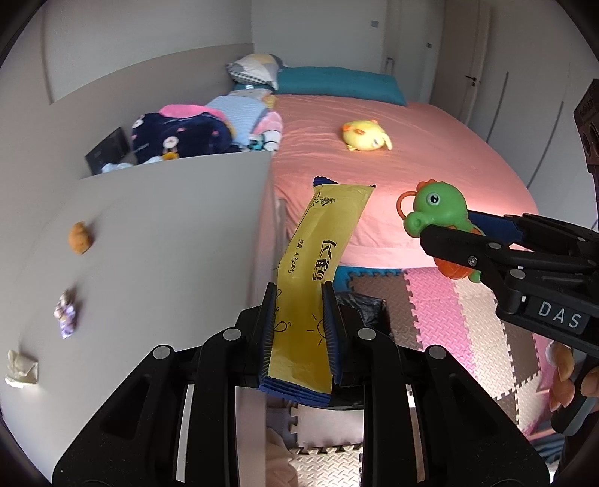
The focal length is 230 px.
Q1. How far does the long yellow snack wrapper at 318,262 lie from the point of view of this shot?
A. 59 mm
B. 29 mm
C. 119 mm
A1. C. 119 mm

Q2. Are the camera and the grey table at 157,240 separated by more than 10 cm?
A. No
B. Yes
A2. B. Yes

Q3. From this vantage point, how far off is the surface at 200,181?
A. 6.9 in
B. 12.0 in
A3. B. 12.0 in

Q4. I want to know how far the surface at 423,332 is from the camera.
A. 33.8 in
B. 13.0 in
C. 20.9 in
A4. A. 33.8 in

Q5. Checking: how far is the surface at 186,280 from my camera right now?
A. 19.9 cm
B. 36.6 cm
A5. A. 19.9 cm

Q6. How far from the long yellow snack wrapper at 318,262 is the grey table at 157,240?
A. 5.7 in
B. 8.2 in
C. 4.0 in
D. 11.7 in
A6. B. 8.2 in

